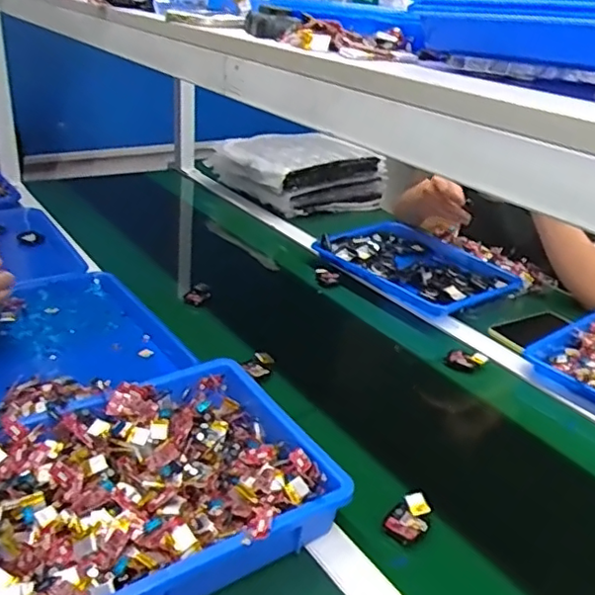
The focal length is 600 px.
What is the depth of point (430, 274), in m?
1.119
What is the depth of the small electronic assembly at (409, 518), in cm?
59.9
